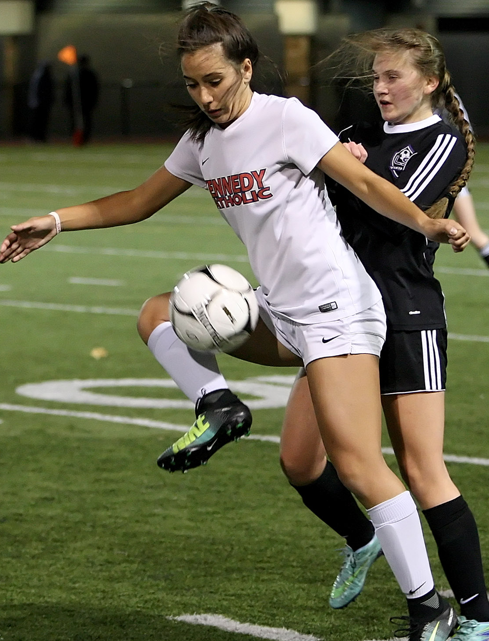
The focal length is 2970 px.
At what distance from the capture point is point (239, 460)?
48.0 feet

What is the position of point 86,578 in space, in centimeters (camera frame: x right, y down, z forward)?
(-57, 93, 1072)

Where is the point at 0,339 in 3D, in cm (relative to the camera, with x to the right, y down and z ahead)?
(-178, 14, 2168)

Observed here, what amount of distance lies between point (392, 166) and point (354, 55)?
1.93ft

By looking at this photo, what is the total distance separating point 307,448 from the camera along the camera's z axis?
9.59 metres

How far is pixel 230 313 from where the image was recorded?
8719mm

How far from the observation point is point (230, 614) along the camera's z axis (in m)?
9.89

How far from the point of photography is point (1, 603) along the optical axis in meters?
10.1

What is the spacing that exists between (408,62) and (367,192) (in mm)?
778

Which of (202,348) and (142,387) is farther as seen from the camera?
(142,387)

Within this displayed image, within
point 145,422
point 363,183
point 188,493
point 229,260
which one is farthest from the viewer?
point 229,260

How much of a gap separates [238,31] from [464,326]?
14.1m

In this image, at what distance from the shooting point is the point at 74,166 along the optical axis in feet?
195

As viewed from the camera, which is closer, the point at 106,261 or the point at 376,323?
the point at 376,323

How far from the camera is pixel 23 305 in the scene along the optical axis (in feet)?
83.2

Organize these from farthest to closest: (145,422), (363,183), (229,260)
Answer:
(229,260)
(145,422)
(363,183)

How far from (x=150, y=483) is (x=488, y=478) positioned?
1.56 meters

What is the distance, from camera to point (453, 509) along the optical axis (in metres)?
8.90

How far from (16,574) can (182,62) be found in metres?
2.93

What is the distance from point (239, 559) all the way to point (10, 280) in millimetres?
17776

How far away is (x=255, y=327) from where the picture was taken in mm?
8992

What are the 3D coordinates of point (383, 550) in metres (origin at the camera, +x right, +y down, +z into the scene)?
(0.40, 0.67, 8.65)

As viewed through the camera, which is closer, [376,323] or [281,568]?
[376,323]
